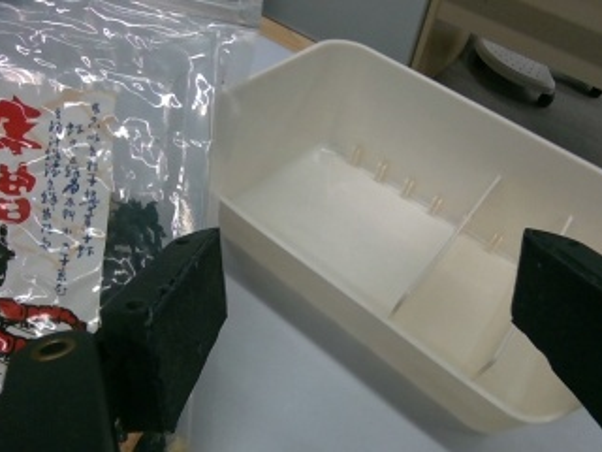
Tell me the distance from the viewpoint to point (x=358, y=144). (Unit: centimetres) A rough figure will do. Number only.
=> 32
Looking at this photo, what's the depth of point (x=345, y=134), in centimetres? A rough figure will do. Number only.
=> 32
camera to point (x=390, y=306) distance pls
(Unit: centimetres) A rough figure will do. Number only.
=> 25
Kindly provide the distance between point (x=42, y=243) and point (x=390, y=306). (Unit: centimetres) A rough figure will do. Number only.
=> 18
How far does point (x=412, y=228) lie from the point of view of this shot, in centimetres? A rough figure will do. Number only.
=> 29
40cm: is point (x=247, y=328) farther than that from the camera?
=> no
